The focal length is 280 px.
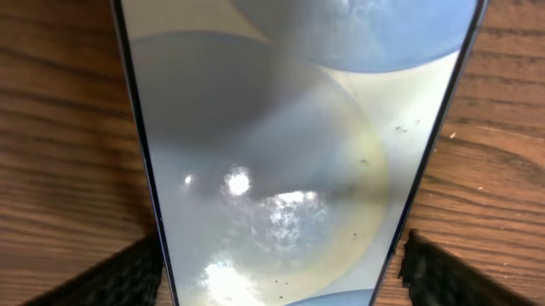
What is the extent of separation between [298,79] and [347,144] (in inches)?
0.86

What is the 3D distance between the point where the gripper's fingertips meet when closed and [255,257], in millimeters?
7

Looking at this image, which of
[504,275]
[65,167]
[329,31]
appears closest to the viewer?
[329,31]

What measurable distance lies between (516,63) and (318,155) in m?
0.06

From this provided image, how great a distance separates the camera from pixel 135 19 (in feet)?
0.19

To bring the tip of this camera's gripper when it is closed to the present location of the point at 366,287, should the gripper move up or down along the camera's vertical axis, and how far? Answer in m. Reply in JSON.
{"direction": "down", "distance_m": 0.018}

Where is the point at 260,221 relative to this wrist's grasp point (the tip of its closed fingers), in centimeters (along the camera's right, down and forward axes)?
(-0.3, -1.3, -1.3)

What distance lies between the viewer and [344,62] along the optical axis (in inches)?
2.40

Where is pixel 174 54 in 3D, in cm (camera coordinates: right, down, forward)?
(-2.1, -2.1, 5.9)

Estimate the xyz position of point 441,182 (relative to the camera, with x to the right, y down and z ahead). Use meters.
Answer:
(0.055, 0.009, 0.090)

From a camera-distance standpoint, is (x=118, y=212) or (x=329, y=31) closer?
(x=329, y=31)

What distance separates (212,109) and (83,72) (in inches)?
1.29

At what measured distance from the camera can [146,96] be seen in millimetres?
64

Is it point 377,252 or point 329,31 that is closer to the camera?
point 329,31

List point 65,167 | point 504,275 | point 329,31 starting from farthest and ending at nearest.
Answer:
point 504,275 > point 65,167 > point 329,31

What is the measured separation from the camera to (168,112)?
6.6 centimetres

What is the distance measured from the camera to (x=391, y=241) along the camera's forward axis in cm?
9.7

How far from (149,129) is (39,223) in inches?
2.20

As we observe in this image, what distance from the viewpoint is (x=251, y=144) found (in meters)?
0.07

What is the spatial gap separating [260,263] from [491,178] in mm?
82

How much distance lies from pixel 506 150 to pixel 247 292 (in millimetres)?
99

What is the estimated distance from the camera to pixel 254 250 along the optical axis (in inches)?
3.49

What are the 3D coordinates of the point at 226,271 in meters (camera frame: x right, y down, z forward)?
(-0.016, 0.040, 0.094)

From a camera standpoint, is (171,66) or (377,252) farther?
(377,252)

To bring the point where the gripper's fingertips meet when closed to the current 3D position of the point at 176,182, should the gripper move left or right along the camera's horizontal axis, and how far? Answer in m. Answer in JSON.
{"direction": "left", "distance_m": 0.026}

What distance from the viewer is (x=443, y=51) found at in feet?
0.20

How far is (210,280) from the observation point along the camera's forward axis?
0.317 ft
